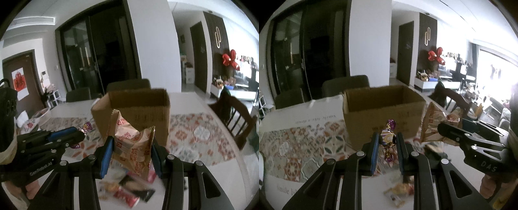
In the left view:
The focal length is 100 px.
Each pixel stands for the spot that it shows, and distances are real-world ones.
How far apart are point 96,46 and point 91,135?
158.8 centimetres

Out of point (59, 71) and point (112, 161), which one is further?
point (59, 71)

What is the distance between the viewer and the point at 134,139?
10.2cm

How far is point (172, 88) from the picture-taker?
1394mm

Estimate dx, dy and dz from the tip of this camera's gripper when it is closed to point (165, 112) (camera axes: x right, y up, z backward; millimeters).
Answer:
(82, 32, -104)

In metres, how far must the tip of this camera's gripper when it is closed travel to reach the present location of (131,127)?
0.019

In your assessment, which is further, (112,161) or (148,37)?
(148,37)

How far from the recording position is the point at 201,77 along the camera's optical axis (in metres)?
2.348

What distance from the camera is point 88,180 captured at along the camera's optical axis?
0.049 metres

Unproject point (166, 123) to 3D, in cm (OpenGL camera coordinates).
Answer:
(9.2, -3.1, -24.8)

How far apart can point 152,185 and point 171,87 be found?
1.428 m

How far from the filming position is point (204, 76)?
7.023 ft

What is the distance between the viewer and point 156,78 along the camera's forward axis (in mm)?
1367

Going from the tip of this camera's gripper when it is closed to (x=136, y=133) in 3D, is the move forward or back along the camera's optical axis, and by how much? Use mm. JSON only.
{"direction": "back", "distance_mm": 18}

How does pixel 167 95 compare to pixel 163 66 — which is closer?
pixel 167 95

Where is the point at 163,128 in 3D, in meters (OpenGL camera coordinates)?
(0.087, -0.047, -0.258)

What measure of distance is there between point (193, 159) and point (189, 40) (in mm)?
3803

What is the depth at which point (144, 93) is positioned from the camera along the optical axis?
36.8cm

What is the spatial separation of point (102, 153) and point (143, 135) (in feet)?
0.154

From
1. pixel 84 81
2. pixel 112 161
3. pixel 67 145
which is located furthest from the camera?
pixel 84 81

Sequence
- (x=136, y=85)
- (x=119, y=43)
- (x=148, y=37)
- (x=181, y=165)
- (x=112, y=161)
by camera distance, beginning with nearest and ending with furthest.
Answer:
(x=181, y=165)
(x=112, y=161)
(x=136, y=85)
(x=148, y=37)
(x=119, y=43)

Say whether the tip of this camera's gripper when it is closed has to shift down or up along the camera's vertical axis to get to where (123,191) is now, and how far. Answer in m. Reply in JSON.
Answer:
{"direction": "down", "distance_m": 0.156}

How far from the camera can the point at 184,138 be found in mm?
310

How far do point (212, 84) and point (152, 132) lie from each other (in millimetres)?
2579

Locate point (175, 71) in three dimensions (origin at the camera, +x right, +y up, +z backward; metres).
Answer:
(0.636, 0.579, -1.256)

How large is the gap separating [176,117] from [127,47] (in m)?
1.384

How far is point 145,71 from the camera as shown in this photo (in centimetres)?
133.8
